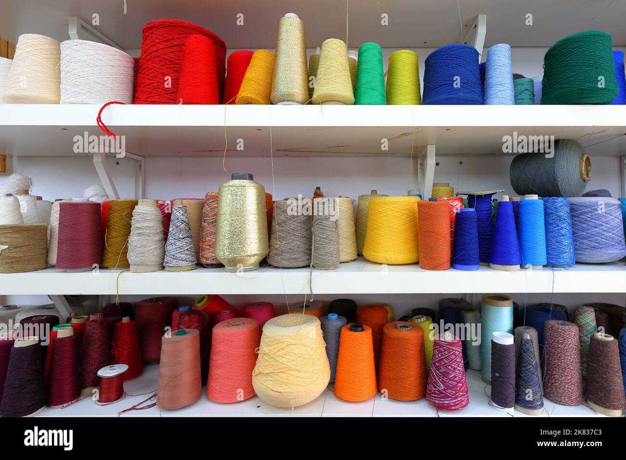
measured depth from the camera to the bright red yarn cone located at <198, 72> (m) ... 0.813
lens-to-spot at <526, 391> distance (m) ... 0.790
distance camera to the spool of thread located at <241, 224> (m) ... 0.745
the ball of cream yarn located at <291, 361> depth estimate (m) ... 0.760
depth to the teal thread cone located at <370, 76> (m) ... 0.833
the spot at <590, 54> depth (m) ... 0.773
